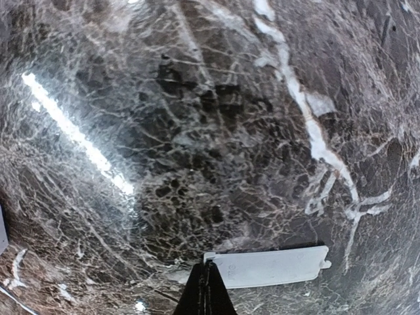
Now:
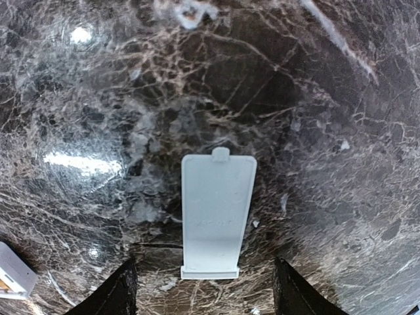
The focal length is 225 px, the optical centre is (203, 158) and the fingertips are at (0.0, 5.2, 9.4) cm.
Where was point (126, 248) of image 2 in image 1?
[138, 285]
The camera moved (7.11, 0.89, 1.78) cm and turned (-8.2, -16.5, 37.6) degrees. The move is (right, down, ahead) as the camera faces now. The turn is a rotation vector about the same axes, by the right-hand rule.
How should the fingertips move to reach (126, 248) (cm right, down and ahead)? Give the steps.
In image 1: (138, 285)
Lens distortion: too large to triangulate
Depth by eye ≈ 9.0 cm
Right of the camera ≈ -3.4 cm
Down from the camera ≈ 4.0 cm
Offset = (right, down, depth) − fingertips = (-3.4, 4.0, 9.0) − (0.0, 5.2, 9.4) = (-3.4, -1.2, -0.4) cm
Between the fingers? maybe
